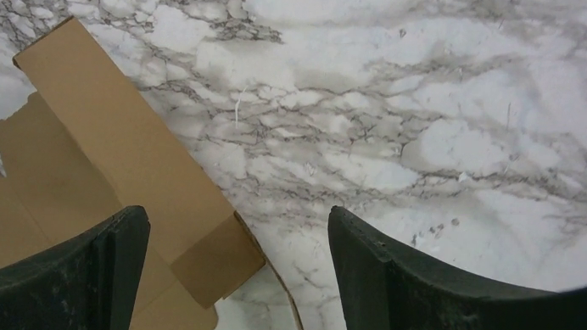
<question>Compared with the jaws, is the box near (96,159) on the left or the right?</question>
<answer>Left.</answer>
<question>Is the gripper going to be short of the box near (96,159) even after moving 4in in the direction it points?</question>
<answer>No</answer>
